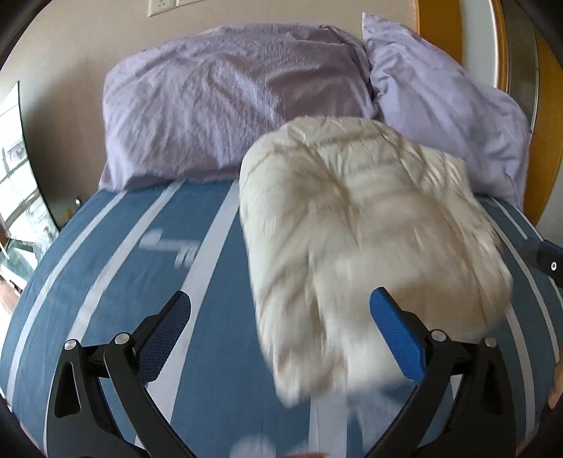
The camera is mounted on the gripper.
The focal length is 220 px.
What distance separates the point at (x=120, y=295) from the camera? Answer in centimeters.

Maybe 18.3 cm.

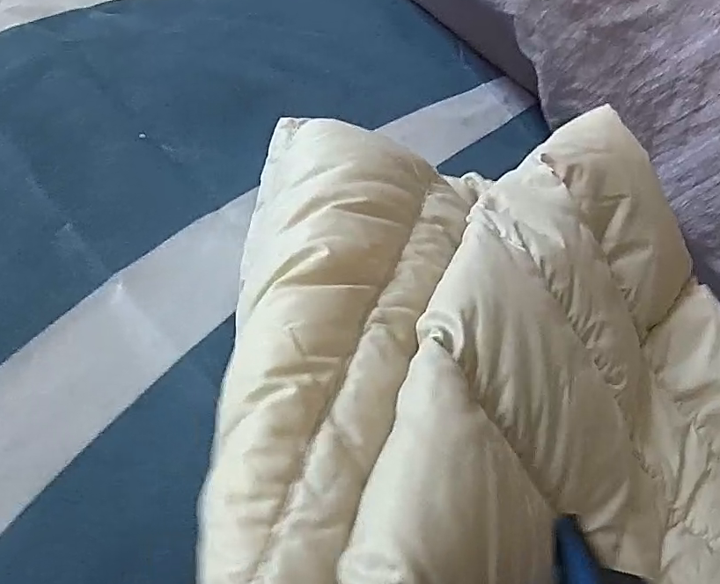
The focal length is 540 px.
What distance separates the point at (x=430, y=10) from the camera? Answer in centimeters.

Maybe 31.8 cm.

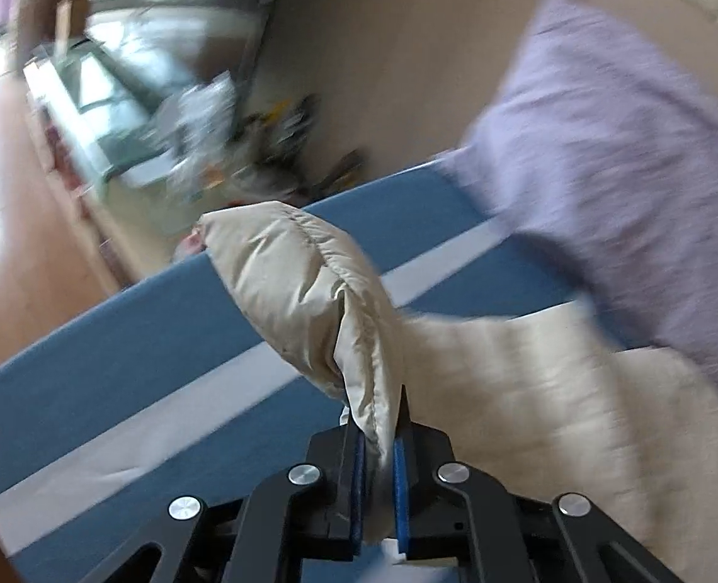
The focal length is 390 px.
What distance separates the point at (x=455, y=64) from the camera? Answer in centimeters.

Maybe 54.9 cm.

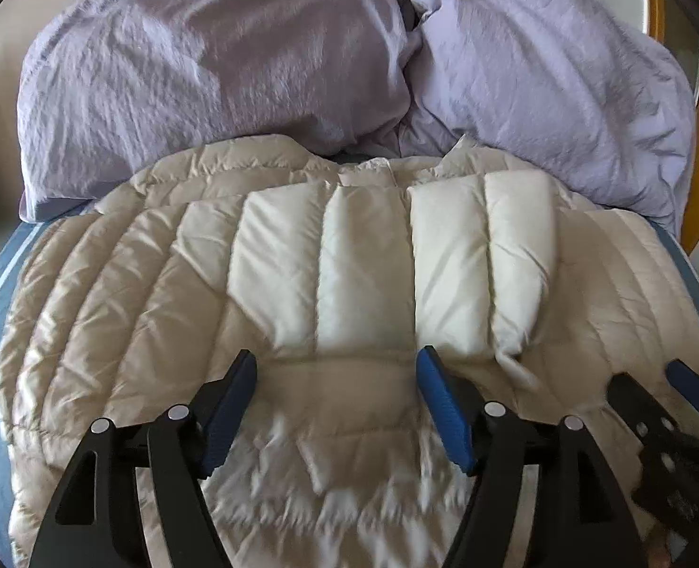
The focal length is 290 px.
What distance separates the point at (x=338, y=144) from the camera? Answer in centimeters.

Maybe 26.4 cm.

